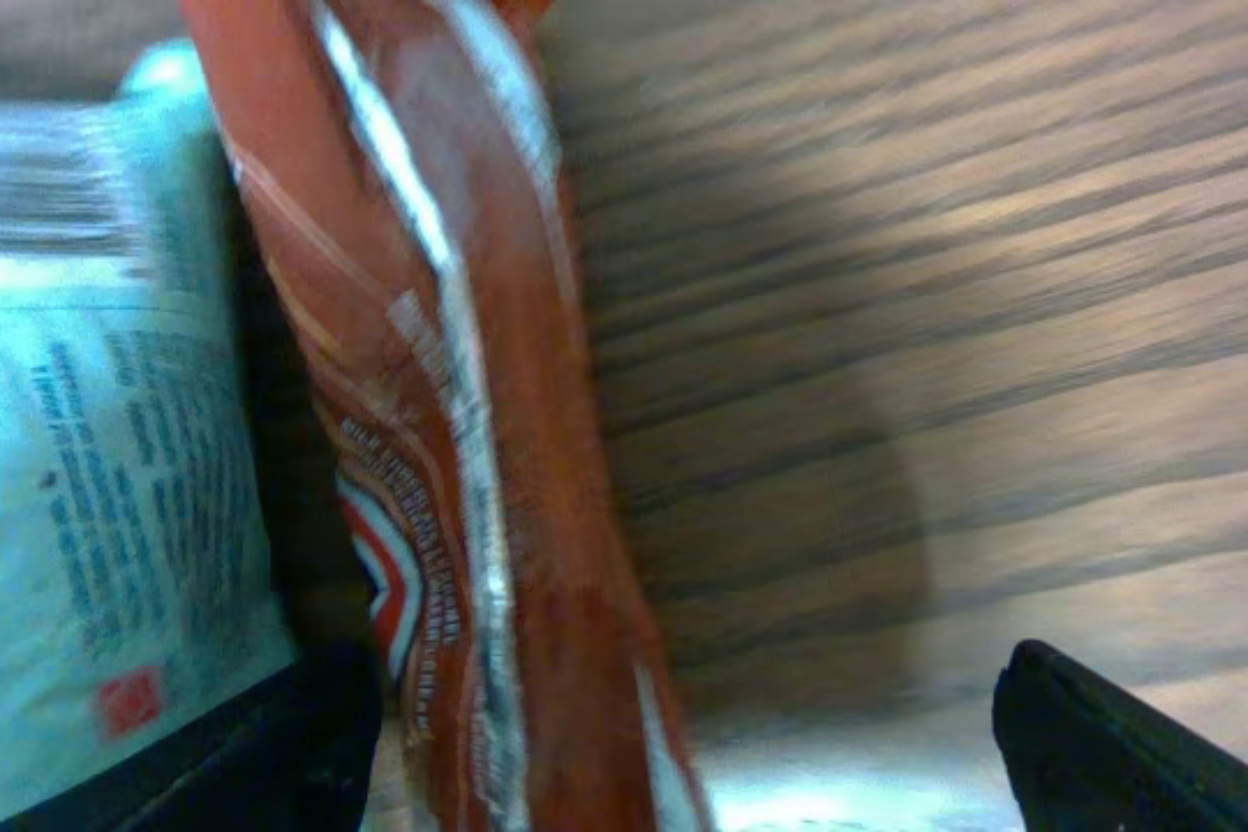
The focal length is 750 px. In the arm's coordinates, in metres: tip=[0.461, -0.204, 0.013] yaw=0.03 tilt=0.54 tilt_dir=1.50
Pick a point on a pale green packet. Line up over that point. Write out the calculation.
Pale green packet: pixel (109, 611)
Where the gripper would land: (667, 652)
Offset right in the picture ~ -0.056 m
Offset up in the picture ~ 0.013 m
Picture right, in the arm's axes = (cos(yaw), sin(yaw)) = (cos(0.03), sin(0.03)) = (1.000, 0.030)
Picture up, in the arm's axes = (-sin(yaw), cos(yaw)) = (-0.030, 1.000)
Move = offset right * picture right + offset up * picture up = -0.056 * (1.000, 0.030) + 0.013 * (-0.030, 1.000) = (-0.056, 0.011) m
Target = tip + move = (0.461, -0.204) + (-0.056, 0.011) = (0.405, -0.193) m
Length of the move = sqrt((-0.056)**2 + 0.011**2) = 0.057 m
Already lined up (within 0.02 m)? 0.057 >= 0.02, so no
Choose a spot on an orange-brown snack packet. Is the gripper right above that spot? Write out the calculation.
Orange-brown snack packet: pixel (382, 112)
Where the gripper would land: (667, 652)
Offset right in the picture ~ -0.032 m
Offset up in the picture ~ 0.064 m
Picture right, in the arm's axes = (cos(yaw), sin(yaw)) = (cos(0.03), sin(0.03)) = (1.000, 0.030)
Picture up, in the arm's axes = (-sin(yaw), cos(yaw)) = (-0.030, 1.000)
Move = offset right * picture right + offset up * picture up = -0.032 * (1.000, 0.030) + 0.064 * (-0.030, 1.000) = (-0.034, 0.063) m
Target = tip + move = (0.461, -0.204) + (-0.034, 0.063) = (0.427, -0.141) m
Length of the move = sqrt((-0.034)**2 + 0.063**2) = 0.072 m
Lined up (within 0.02 m)? 0.072 >= 0.02, so no
